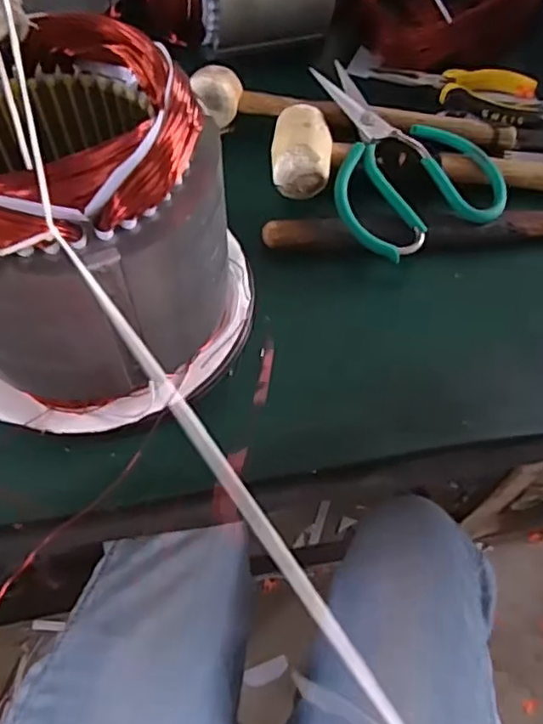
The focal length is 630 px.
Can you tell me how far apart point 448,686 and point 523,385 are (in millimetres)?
248

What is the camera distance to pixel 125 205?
0.265 meters

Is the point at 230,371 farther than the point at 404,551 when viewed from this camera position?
No

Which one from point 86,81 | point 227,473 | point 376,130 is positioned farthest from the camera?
point 376,130

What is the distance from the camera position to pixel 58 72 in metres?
0.328

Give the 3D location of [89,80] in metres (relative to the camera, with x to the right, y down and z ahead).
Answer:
(-0.096, -0.148, 0.328)

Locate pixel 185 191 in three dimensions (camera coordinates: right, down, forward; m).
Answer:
(-0.040, -0.080, 0.292)

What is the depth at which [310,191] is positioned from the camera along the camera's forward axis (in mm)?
462

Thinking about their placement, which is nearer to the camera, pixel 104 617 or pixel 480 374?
pixel 480 374

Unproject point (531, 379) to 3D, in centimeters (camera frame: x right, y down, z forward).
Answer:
(17.8, 1.2, 42.5)

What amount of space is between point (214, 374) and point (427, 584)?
0.277m

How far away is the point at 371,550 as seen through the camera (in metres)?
0.567

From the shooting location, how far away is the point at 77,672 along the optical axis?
0.495 m

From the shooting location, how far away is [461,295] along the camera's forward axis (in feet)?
1.476

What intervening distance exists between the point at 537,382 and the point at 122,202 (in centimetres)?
30.2

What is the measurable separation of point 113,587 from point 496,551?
82.8 cm

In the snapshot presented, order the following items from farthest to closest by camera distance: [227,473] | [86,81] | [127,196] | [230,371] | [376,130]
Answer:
[376,130], [230,371], [86,81], [127,196], [227,473]

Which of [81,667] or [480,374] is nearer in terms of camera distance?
[480,374]

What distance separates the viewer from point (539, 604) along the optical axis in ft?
3.641

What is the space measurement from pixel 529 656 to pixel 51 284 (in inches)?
43.17

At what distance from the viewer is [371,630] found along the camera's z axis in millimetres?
540

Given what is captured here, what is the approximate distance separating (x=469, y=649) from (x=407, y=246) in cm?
32.8

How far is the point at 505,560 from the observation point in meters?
1.145
